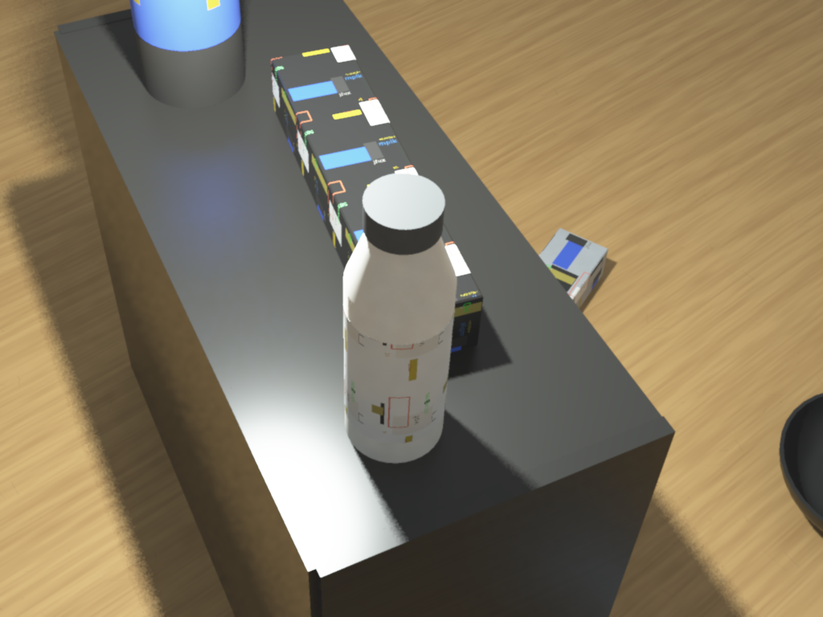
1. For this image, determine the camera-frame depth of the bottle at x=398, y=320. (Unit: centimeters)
43.3
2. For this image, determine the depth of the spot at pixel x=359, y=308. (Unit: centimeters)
43.8
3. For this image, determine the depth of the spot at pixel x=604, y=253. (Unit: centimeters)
101.1
